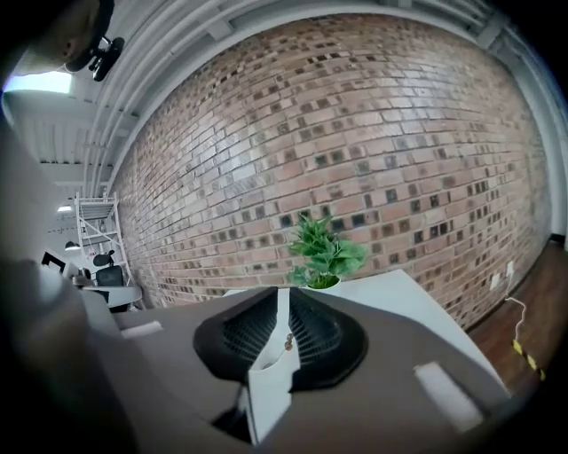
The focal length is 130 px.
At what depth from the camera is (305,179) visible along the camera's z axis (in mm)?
481

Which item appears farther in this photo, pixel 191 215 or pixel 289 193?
pixel 191 215

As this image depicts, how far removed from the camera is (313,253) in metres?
0.360

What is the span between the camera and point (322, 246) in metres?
0.354

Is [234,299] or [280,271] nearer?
[234,299]

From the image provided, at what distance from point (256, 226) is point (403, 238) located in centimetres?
58.9

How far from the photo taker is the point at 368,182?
0.422 metres

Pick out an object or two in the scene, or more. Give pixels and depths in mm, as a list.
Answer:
- potted plant (325, 253): 341 mm

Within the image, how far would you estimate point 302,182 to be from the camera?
48.6 centimetres

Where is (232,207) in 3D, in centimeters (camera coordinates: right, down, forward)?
(-23.2, -7.5, 57.8)

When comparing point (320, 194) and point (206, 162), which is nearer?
point (320, 194)

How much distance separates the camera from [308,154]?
0.466m

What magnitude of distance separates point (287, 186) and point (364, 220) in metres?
0.310

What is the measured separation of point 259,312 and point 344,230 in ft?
1.481

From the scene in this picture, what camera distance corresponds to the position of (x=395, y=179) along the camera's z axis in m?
0.393

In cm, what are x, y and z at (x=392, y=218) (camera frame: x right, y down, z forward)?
(39.5, -1.9, 41.3)

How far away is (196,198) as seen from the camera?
63.5cm

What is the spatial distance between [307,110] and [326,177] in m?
0.295
